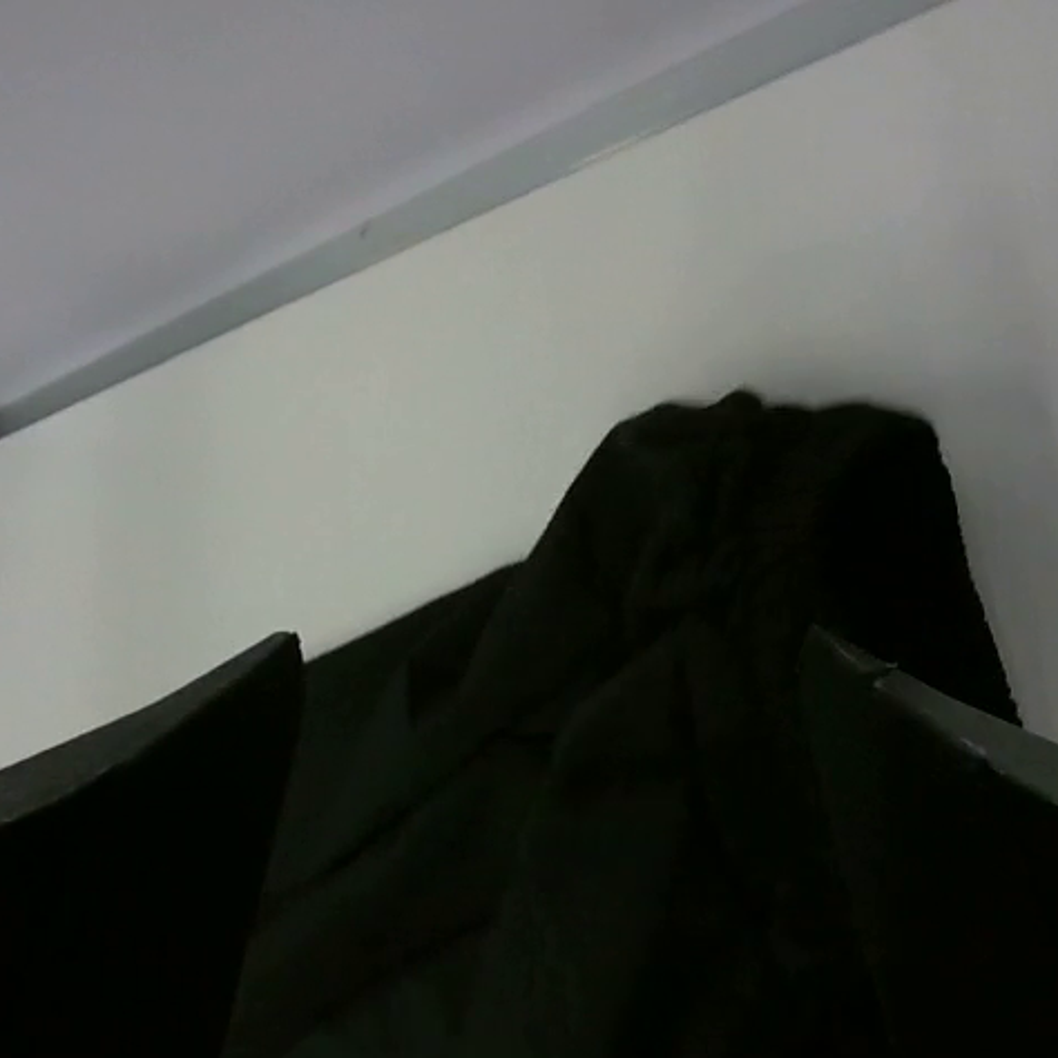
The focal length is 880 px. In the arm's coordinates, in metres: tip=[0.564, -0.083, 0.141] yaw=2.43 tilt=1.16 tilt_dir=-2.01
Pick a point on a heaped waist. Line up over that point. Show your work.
Heaped waist: pixel (744, 648)
Where the gripper would land: (761, 685)
Gap right in the image: about -0.004 m
Gap up in the image: about 0.010 m
Image right, in the arm's axes = (cos(yaw), sin(yaw)) = (cos(2.43), sin(2.43)) = (-0.757, 0.653)
Image up, in the arm's axes = (-sin(yaw), cos(yaw)) = (-0.653, -0.757)
Move = gap right * image right + gap up * image up = -0.004 * (-0.757, 0.653) + 0.010 * (-0.653, -0.757) = (-0.004, -0.010) m
Target = tip + move = (0.564, -0.083) + (-0.004, -0.010) = (0.560, -0.093) m
Length of the move = sqrt((-0.004)^2 + (-0.010)^2) = 0.011 m
Lined up before moving (within 0.02 m)? 0.011 < 0.02, so yes
